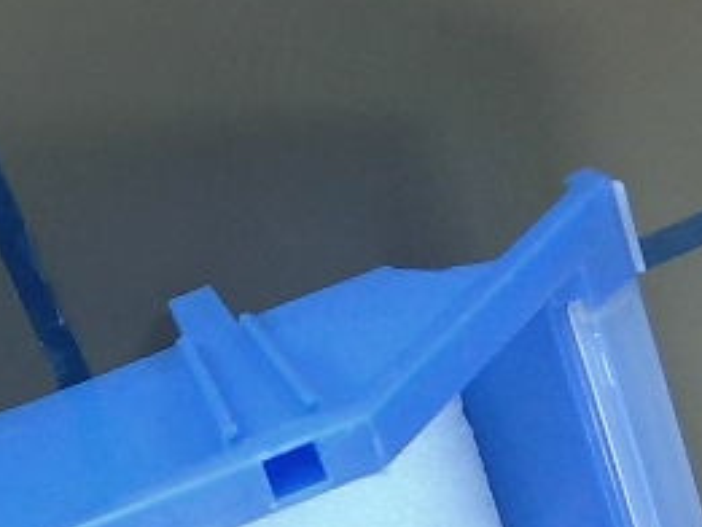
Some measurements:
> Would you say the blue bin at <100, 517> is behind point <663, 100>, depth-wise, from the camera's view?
No.
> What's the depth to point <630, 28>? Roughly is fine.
Roughly 38 cm.
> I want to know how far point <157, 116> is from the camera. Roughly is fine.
Roughly 35 cm.
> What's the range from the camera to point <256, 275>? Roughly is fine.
Roughly 36 cm.
